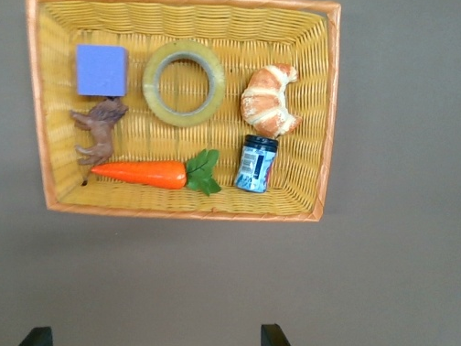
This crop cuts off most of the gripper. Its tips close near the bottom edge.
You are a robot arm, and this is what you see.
> What's the horizontal offset of the tape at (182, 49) from the tool tip in this view?
1.5 cm to the right
> Give the horizontal offset in the image from the fingertips to the yellow basket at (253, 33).
11.4 cm to the right
> how much sideways and how much vertical for the gripper to target the croissant
12.6 cm to the right, then 15.4 cm up
